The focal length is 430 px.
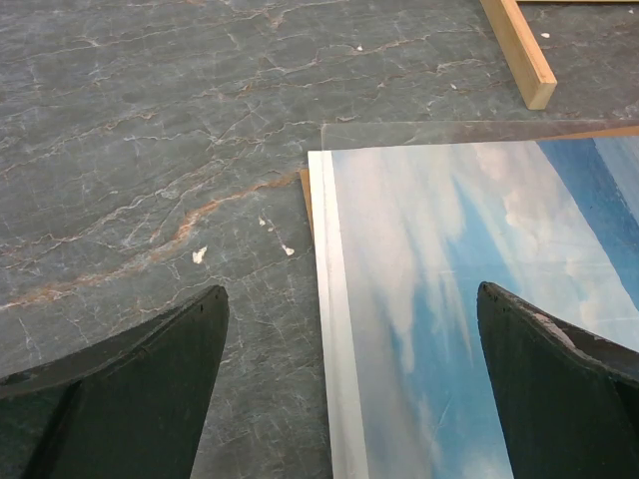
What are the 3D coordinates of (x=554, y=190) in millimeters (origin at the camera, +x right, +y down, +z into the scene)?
(144, -30, 252)

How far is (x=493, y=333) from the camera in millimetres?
126

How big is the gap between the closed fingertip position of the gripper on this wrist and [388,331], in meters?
0.070

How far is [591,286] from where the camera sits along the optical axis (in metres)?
0.217

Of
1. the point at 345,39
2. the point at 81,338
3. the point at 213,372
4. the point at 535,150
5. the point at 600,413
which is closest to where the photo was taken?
the point at 600,413

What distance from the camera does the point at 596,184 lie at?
254 mm

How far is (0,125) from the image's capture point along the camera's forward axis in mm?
292

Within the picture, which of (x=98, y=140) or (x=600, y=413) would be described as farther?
(x=98, y=140)

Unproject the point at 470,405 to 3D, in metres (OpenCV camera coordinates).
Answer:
(0.069, 0.075, 0.189)

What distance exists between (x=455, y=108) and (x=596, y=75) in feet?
0.410

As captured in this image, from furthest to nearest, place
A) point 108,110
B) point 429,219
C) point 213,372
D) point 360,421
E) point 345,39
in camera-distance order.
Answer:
point 345,39, point 108,110, point 429,219, point 360,421, point 213,372

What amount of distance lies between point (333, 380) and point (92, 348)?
4.88 inches

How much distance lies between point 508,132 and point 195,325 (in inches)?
9.84

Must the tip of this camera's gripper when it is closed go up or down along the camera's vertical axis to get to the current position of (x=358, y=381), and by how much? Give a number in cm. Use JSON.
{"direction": "down", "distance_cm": 4.6}

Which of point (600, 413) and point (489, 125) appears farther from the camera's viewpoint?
point (489, 125)

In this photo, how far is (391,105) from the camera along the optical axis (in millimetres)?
297

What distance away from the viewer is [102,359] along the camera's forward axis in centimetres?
8.7

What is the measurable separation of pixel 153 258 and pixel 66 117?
0.132m

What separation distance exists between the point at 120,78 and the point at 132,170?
0.089 meters

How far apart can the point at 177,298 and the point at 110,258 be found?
46 mm

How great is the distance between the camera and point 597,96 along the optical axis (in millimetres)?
301

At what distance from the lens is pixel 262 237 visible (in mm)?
243

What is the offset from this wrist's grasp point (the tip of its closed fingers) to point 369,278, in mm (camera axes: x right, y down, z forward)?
(15, 2, 76)

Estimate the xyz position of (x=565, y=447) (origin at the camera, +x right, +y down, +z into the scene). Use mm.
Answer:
(50, 42, 82)

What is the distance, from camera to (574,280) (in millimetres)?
219

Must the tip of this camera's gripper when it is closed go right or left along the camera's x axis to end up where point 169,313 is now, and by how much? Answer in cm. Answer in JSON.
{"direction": "left", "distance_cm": 5.0}

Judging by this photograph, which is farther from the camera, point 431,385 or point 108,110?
point 108,110
